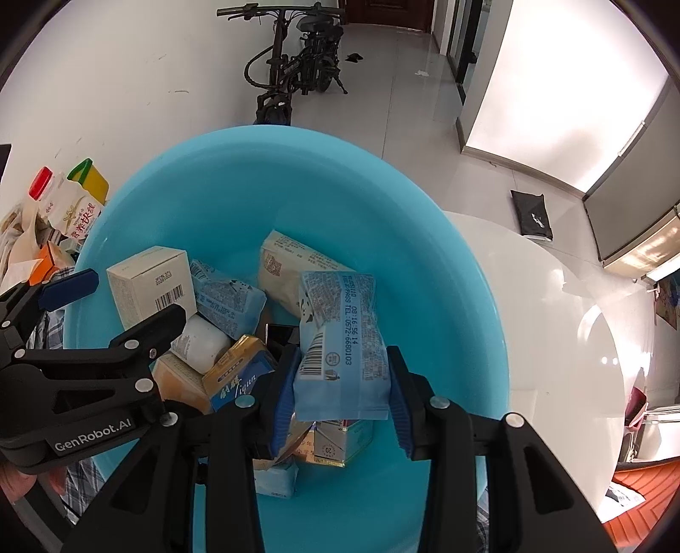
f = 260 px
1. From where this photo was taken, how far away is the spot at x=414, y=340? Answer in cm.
13.5 cm, roughly.
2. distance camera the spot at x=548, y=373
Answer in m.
Roughly 0.214 m.
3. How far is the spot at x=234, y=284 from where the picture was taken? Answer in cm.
Approximately 19.0 cm.
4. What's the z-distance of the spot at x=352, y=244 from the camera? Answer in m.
It's 0.150 m away.
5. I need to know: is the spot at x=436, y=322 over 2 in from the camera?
Yep
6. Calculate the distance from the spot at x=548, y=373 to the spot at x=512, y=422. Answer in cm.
I get 24.7 cm.
